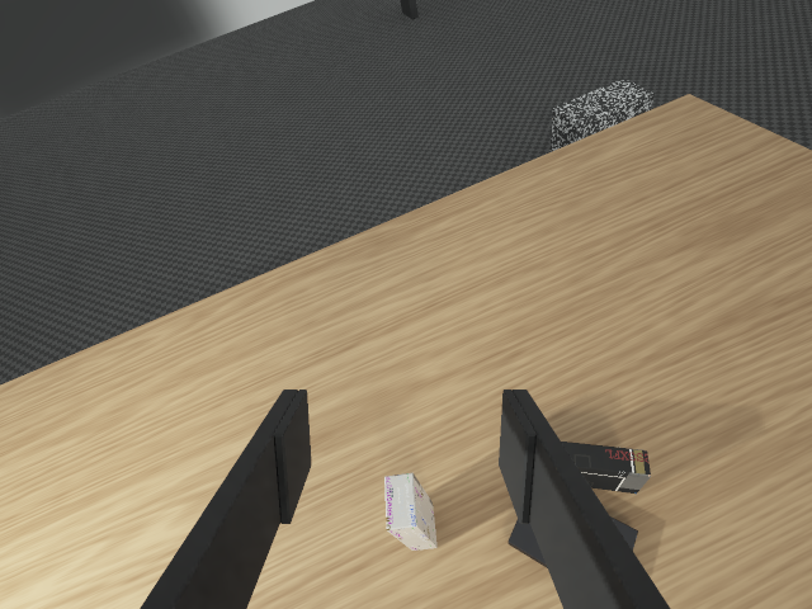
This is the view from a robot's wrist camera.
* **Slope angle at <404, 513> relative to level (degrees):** 0
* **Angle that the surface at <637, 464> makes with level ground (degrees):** 0
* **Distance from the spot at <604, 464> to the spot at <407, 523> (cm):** 15
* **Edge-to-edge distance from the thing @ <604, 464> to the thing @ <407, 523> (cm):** 10
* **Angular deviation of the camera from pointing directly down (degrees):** 40
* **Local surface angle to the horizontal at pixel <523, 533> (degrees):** 0
